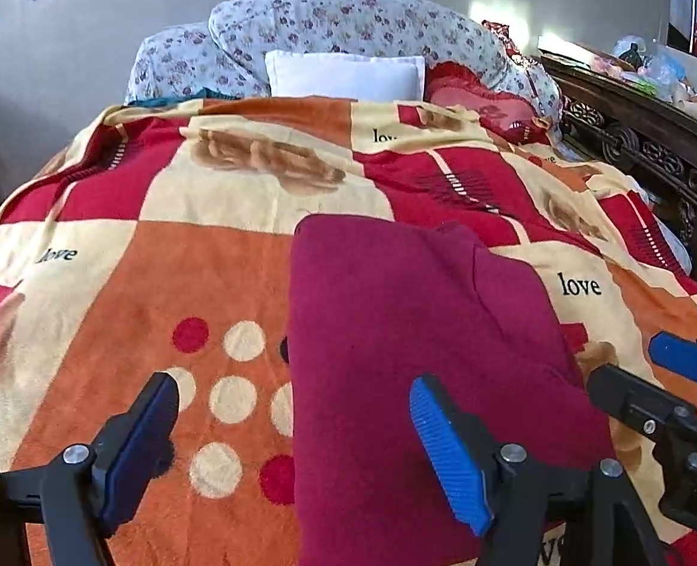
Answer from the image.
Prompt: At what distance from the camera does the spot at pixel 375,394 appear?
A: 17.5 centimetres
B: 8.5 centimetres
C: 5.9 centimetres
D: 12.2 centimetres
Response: A

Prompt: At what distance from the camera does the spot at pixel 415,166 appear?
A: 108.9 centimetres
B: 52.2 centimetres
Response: B

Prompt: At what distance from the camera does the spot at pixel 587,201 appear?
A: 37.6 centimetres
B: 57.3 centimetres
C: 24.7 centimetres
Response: B

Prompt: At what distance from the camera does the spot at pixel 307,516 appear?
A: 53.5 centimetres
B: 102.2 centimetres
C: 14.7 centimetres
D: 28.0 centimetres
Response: C

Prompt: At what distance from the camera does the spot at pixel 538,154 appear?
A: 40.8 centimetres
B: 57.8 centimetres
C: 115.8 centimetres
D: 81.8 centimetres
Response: D

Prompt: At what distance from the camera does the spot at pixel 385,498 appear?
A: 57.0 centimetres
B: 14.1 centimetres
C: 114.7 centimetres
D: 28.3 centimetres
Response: B

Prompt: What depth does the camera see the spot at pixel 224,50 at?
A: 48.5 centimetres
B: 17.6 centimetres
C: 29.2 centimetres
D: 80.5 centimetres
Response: D

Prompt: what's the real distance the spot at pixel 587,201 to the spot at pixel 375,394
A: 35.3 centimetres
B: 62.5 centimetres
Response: B

